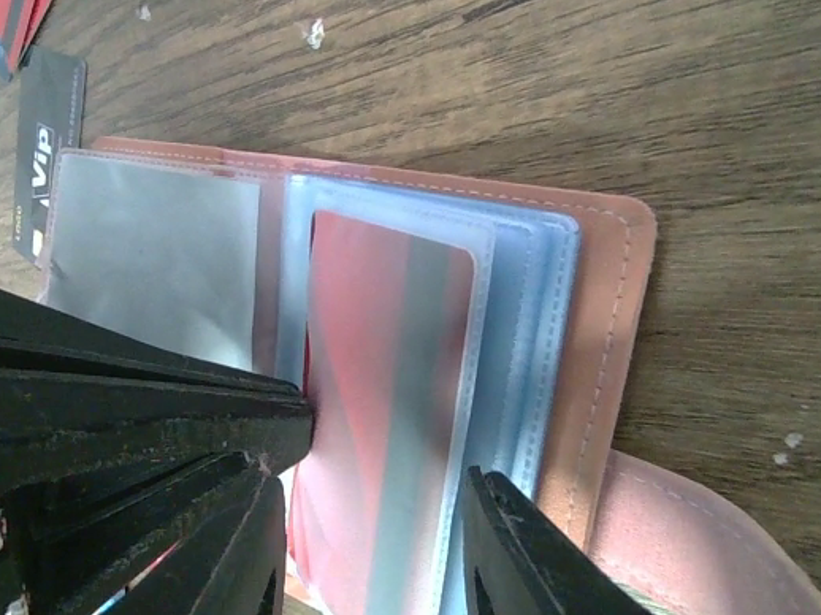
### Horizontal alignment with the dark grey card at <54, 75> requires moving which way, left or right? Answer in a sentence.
From the hand's current position, the dark grey card at <54, 75> is to the left.

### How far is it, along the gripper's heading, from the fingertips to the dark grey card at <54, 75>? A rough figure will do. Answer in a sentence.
The approach depth from the fingertips to the dark grey card at <54, 75> is about 16 cm.

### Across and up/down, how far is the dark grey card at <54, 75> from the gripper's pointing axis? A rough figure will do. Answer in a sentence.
To line the gripper up with the dark grey card at <54, 75> in its own frame, it should move 12 cm left and 5 cm up.

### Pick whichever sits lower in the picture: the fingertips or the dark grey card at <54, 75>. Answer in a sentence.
The fingertips are lower in the picture.

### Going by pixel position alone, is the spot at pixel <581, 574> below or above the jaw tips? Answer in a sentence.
In the picture, the spot at pixel <581, 574> is below the jaw tips.

